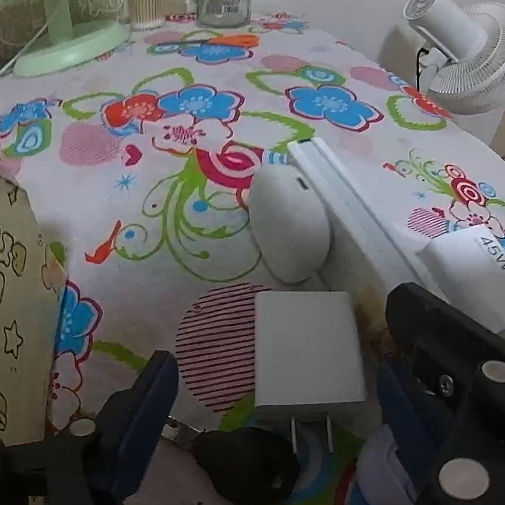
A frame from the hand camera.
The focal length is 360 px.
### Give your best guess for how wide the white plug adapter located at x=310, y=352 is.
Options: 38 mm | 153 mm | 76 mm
38 mm

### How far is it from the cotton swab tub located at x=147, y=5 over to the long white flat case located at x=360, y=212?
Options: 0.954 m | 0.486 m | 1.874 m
0.486 m

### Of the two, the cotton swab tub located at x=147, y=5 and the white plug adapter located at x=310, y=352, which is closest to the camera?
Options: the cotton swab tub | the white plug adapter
the white plug adapter

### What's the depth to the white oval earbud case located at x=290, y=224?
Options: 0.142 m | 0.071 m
0.142 m

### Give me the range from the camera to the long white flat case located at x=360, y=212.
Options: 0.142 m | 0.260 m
0.142 m

